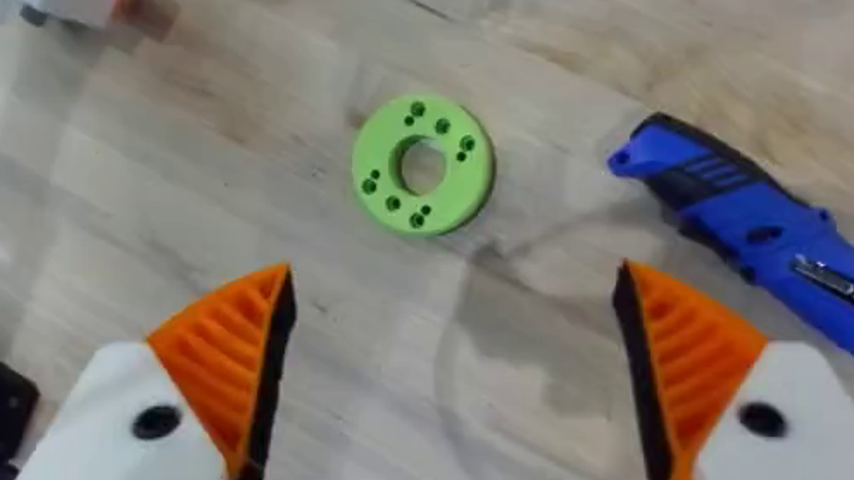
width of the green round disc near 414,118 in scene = 8.9 centimetres.
